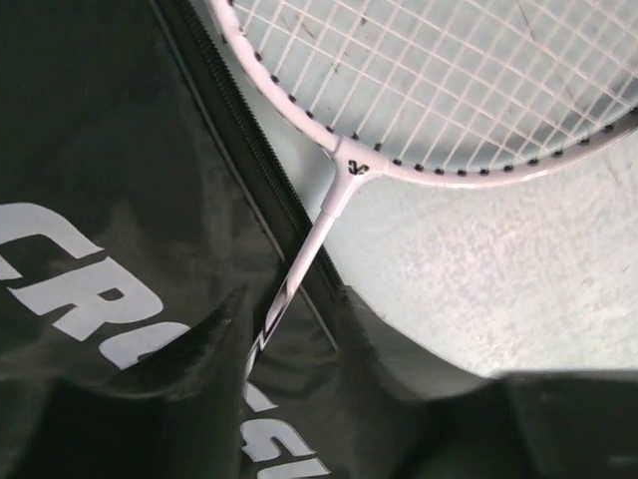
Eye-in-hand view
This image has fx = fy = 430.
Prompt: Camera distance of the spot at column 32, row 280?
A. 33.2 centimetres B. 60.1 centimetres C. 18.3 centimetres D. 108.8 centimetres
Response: C

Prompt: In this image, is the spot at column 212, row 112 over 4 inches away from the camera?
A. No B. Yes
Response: B

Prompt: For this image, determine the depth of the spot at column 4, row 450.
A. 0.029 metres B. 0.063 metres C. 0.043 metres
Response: A

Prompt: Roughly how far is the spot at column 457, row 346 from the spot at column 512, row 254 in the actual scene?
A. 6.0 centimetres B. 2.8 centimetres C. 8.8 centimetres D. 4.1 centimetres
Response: A

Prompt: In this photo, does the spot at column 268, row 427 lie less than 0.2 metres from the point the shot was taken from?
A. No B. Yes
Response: A

